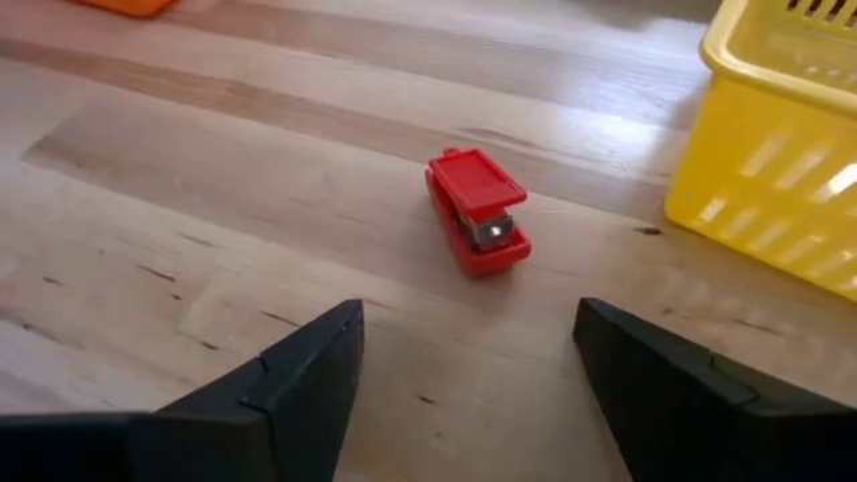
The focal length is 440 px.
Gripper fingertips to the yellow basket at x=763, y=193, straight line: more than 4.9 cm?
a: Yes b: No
a
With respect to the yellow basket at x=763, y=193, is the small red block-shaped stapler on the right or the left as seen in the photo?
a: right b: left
b
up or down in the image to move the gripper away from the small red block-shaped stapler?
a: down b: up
a
